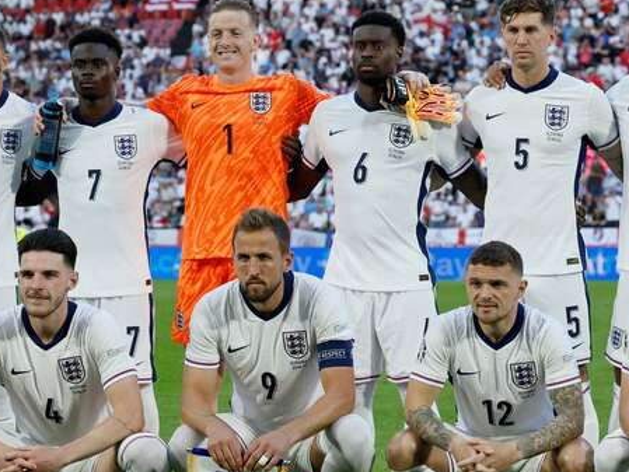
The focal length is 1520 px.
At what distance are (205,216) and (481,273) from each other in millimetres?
1605

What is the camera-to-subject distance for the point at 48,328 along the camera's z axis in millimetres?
6173

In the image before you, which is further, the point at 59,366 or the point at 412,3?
the point at 412,3

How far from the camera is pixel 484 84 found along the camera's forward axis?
7.15 metres

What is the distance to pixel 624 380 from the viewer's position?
6088 mm

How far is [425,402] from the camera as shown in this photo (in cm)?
608

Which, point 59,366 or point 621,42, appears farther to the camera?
point 621,42

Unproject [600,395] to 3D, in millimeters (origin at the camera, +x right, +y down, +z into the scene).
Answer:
(2193, 1226, 11756)

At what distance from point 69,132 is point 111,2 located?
30.8 meters

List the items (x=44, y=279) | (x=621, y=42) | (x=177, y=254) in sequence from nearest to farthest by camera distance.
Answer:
(x=44, y=279) → (x=177, y=254) → (x=621, y=42)

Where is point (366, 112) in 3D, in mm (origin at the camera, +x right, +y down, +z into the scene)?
(242, -575, 7096)

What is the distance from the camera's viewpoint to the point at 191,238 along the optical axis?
23.4ft

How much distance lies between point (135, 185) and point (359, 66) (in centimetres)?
121

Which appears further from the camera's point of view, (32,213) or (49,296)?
(32,213)

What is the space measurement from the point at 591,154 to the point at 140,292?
19.7 meters

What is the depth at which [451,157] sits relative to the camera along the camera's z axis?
7.14 metres

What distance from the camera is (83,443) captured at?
19.5ft

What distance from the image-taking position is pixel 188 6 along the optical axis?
120ft

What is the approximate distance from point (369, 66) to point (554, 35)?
866 mm

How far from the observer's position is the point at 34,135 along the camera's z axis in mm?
7326

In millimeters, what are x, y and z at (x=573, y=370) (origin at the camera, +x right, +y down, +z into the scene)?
(1027, 533, 6066)

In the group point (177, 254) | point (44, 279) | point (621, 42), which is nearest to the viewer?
point (44, 279)

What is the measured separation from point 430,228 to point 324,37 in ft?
30.7
